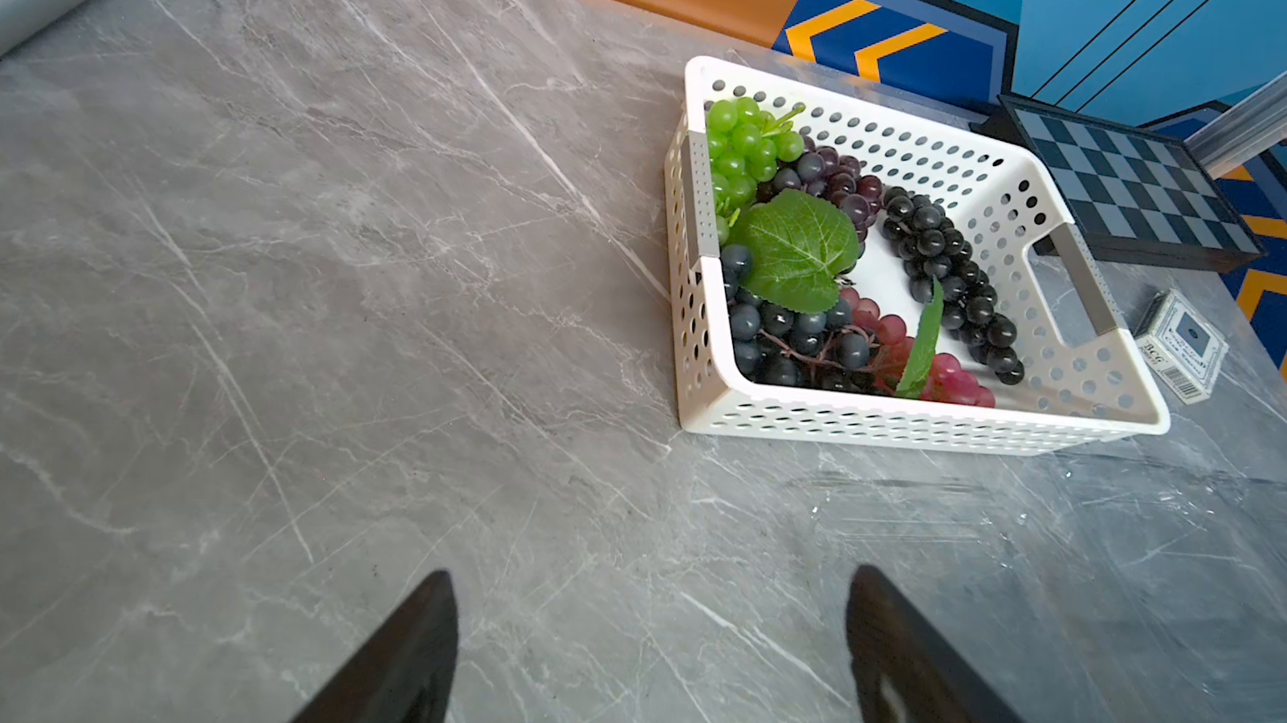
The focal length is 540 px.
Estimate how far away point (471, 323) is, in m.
0.29
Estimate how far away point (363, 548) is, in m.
0.23
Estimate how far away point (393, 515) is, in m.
0.24
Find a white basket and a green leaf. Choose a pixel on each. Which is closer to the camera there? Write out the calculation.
White basket: pixel (1089, 395), depth ~ 35.2 cm
Green leaf: pixel (795, 231), depth ~ 31.0 cm
Comparison: 31.0 < 35.2
Closer to the camera: green leaf
